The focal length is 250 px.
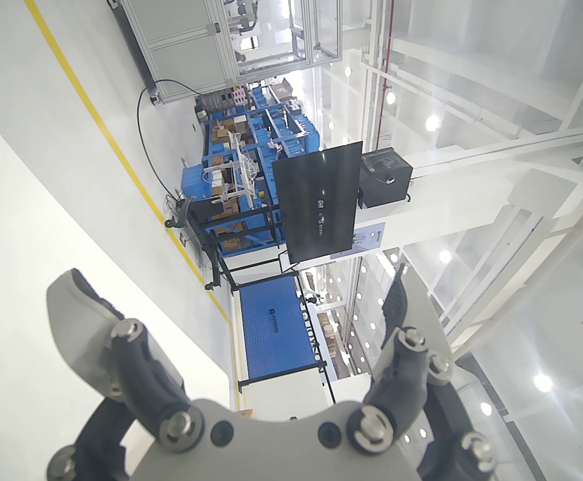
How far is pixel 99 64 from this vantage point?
1.613 metres

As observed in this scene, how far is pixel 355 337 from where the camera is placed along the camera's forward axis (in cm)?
630.1

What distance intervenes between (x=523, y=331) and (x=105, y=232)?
6.707 meters

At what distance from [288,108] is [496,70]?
341.3cm

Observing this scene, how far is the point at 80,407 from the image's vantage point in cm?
26.4

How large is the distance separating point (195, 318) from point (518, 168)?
482.7 cm

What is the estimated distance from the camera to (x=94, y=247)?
36.9 cm

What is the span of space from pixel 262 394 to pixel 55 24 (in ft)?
12.016

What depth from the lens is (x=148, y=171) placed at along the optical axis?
2.045 metres

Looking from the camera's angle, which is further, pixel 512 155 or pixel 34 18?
pixel 512 155

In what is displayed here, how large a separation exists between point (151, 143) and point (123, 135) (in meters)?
0.505

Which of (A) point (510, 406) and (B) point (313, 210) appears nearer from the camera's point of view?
(B) point (313, 210)

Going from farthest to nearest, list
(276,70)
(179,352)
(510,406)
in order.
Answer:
1. (510,406)
2. (276,70)
3. (179,352)

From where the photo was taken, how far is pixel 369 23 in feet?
16.057

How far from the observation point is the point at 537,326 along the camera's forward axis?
4.441 m

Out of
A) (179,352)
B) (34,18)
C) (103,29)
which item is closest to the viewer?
(179,352)

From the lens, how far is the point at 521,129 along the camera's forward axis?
392.9 centimetres

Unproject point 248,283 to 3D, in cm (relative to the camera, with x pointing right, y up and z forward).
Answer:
(-68.9, -69.8, 403.0)

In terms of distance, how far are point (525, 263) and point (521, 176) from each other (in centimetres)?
145.9

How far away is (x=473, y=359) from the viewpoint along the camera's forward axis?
593.1 cm

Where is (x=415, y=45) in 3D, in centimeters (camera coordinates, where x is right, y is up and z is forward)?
(223.4, 351.3, 465.5)

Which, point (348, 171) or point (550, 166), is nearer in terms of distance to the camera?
point (348, 171)

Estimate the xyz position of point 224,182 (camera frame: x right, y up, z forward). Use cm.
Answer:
(-86.2, 74.6, 325.8)
